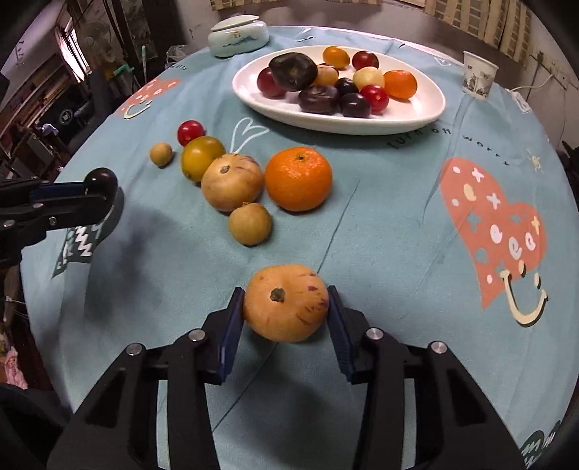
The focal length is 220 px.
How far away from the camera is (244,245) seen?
0.489 ft

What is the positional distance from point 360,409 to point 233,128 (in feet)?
0.843

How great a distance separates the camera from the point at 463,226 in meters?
0.133

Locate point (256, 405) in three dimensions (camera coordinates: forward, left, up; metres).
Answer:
(0.102, 0.018, -0.099)

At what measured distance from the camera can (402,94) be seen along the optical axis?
0.633 ft

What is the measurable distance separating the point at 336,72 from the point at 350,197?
160 millimetres

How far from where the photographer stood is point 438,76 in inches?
9.79

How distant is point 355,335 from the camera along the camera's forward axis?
0.253ft

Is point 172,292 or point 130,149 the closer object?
point 172,292

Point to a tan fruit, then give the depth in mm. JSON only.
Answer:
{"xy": [286, 307], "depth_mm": 96}

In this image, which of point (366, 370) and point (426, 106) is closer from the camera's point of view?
point (366, 370)

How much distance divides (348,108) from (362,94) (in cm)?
3.4

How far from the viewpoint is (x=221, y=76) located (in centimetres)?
27.9

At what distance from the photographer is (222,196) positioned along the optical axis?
0.469ft

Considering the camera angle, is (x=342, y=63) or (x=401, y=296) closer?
(x=401, y=296)

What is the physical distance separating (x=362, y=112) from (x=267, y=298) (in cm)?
17.3

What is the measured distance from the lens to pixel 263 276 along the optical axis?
111 mm

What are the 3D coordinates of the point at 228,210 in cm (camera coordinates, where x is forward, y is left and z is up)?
(15.3, 4.2, 1.8)
